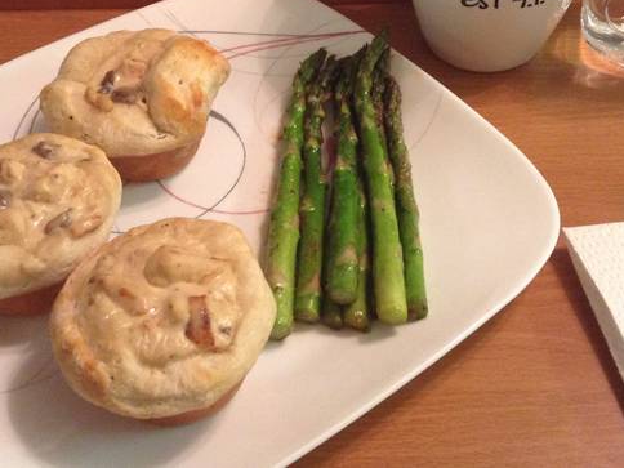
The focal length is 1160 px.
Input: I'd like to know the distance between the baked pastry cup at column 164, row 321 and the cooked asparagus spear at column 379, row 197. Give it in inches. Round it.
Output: 4
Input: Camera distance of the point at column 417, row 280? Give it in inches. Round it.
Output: 18
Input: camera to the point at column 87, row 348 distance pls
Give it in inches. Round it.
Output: 16
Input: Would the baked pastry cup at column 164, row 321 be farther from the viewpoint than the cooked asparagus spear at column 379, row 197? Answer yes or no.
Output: No.
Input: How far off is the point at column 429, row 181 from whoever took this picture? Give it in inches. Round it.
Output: 19
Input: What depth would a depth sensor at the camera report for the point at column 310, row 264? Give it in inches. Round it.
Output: 18
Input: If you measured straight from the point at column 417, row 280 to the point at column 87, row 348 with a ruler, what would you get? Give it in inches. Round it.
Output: 5
